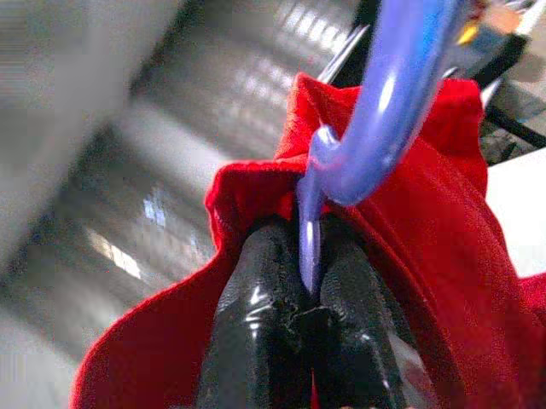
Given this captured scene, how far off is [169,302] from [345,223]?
0.149 ft

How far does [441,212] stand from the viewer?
0.355 ft

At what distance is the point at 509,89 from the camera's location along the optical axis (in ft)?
2.766

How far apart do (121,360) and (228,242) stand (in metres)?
0.035

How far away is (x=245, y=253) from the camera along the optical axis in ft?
0.232

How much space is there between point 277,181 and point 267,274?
0.094ft

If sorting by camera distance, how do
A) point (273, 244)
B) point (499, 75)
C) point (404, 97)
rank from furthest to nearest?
point (499, 75) → point (273, 244) → point (404, 97)

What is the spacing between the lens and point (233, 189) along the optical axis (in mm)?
83

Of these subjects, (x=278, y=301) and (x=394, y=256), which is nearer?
(x=278, y=301)

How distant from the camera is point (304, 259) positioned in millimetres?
68

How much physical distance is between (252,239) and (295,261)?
0.011 m

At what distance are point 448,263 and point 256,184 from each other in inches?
2.59

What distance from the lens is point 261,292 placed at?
59mm

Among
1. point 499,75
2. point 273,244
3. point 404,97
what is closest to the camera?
point 404,97

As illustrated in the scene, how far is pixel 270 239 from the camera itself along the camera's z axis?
0.071 m

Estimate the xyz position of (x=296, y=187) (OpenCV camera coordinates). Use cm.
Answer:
(0.6, -0.3, 8.0)

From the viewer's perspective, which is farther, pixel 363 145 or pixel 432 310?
pixel 432 310

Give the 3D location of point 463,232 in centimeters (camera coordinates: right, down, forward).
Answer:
(6.2, 1.0, 11.0)

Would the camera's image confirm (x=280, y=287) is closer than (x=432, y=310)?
Yes

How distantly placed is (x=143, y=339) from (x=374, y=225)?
63 millimetres

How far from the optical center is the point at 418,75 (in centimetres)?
4.6

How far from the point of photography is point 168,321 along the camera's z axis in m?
0.082

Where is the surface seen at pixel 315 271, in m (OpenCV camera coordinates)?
(0.009, 0.013, 0.067)
